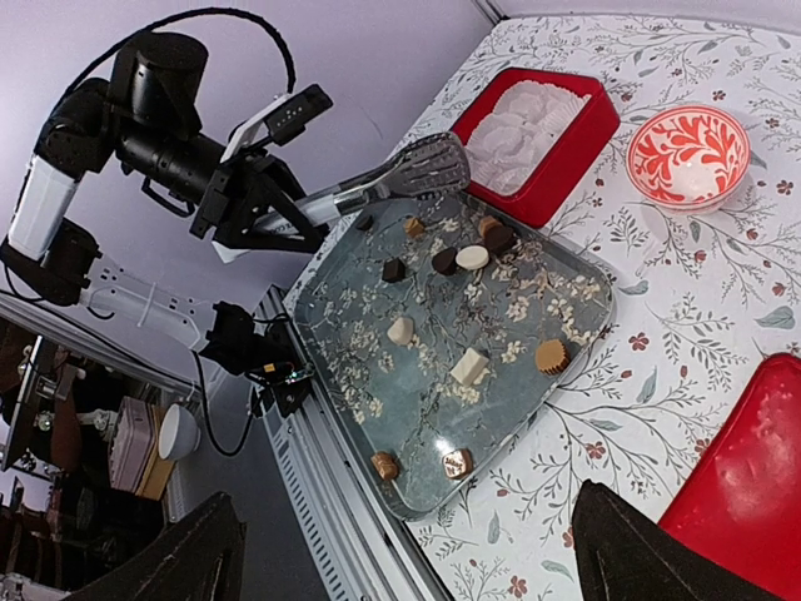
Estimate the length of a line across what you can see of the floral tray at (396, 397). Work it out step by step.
Real size ≈ 30.8 cm
Opposite edges: (346, 434), (524, 226)
Apparent size = √((524 − 346)² + (434 − 226)²) = 274 px
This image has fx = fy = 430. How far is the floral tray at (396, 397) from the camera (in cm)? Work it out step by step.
Depth = focal length × real size ÷ apparent size = 430 × 30.8 ÷ 274 = 48.3 cm
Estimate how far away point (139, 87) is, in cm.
24.7
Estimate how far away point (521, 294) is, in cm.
41.6
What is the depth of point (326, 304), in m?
0.656
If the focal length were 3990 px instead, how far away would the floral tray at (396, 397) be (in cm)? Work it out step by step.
Depth = focal length × real size ÷ apparent size = 3990 × 30.8 ÷ 274 = 448.5 cm
